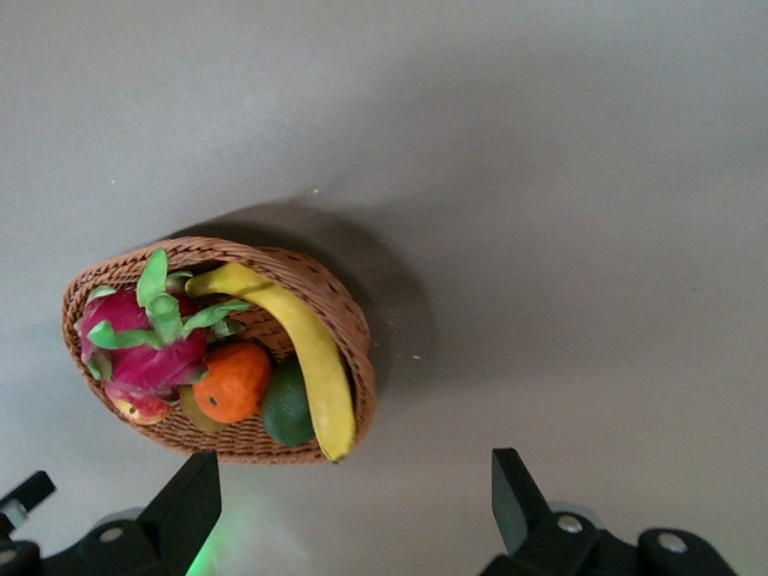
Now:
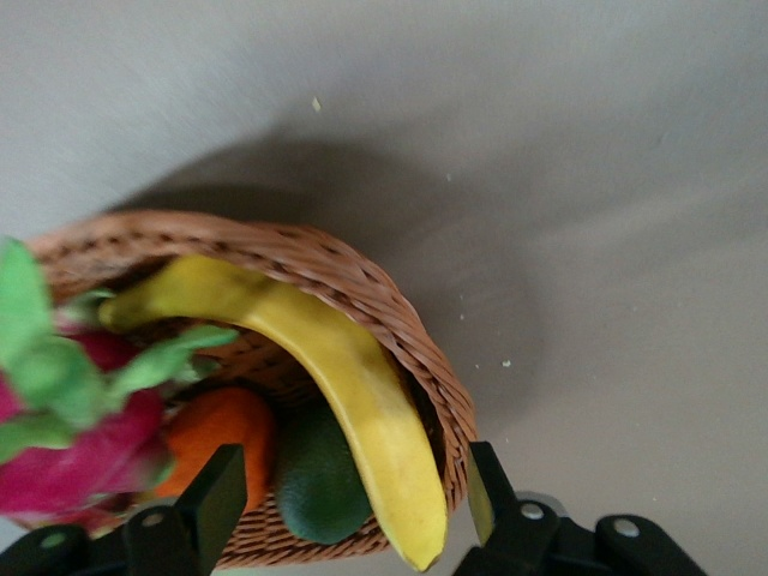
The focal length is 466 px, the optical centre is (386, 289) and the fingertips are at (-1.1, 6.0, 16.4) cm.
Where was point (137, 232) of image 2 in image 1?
[211, 247]
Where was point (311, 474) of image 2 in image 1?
[283, 400]
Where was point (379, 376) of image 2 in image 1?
[326, 345]
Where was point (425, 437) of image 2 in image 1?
[347, 385]
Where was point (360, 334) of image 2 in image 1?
[317, 320]
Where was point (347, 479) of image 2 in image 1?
[302, 405]
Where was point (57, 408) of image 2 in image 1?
[160, 328]
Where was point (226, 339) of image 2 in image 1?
[245, 307]
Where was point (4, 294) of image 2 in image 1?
[150, 270]
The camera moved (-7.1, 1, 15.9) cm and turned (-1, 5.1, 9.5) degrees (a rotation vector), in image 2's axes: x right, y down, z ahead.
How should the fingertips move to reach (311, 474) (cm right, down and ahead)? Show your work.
In image 1: (283, 400)
Lens distortion: small
Corrected for the turn = (283, 400) rotated by (1, -5.1, -9.5) degrees = (259, 413)
Parallax in y = 413 - 474 = -61 px
Pixels from centre = 413 - 289 = 124 px
Depth = (focal length · move down - pixels from centre · move ahead) / parallax = (466 · 1 - 124 · 15.9) / (-61) = (466 - 1971.6) / (-61) = -1505.6 / (-61) = 24.7 cm
Right of the camera = (x - centre x) · depth / focal length = (311 - 386) · 24.7 / 466 = -4.0 cm
Down from the camera = (y - centre y) · depth / focal length = (474 - 289) · 24.7 / 466 = 9.8 cm
Offset = (right, down, depth) - fingertips = (-4.0, 9.8, 24.7) - (-1.1, 6.0, 16.4) = (-2.9, 3.8, 8.3) cm
Is that point where the fingertips would close? no
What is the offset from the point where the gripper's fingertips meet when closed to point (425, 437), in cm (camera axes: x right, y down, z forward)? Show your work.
In image 1: (347, 385)
Lens distortion: small
Corrected for the turn = (347, 385) rotated by (1, -5.1, -9.5) degrees = (321, 386)
Parallax in x = 321 - 425 = -104 px
Pixels from centre = 321 - 386 = -65 px
Depth = (focal length · move right - pixels from centre · move ahead) / parallax = (466 · (-7.1) - (-65) · 15.9) / (-104) = (-3308.6 - (-1033.5)) / (-104) = -2275.1 / (-104) = 21.9 cm
Right of the camera = (x - centre x) · depth / focal length = (425 - 386) · 21.9 / 466 = 1.8 cm
Down from the camera = (y - centre y) · depth / focal length = (437 - 289) · 21.9 / 466 = 7.0 cm
Offset = (right, down, depth) - fingertips = (1.8, 7.0, 21.9) - (-1.1, 6.0, 16.4) = (2.9, 1.0, 5.5) cm
Is that point where the fingertips would close? no
